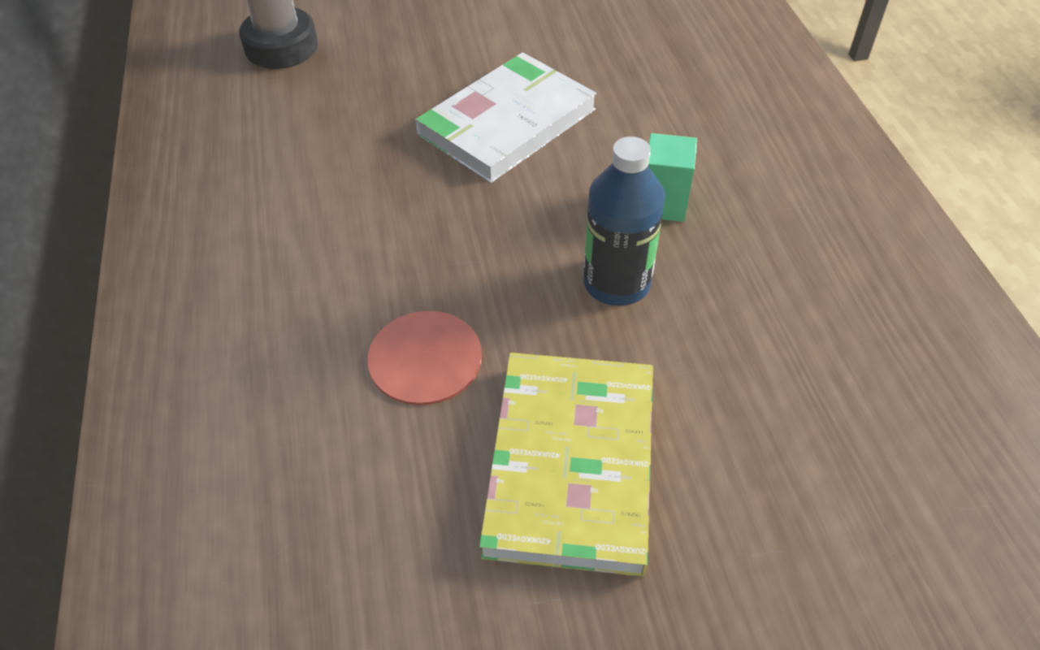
From where this photo was taken, how far away is the point at (289, 295)?

~0.824 m

please estimate depth for the book at (505, 116)

~0.952 m

depth of the point at (783, 101)

~0.998 m

The bottle at (623, 226) and the point at (171, 11): which of them is farther from the lens?

The point at (171, 11)

Quick check: how far is the bottle at (623, 226) from the block at (673, 171)?

~0.134 m

The point at (284, 290) or the point at (954, 465): which one is nearer the camera?

The point at (954, 465)

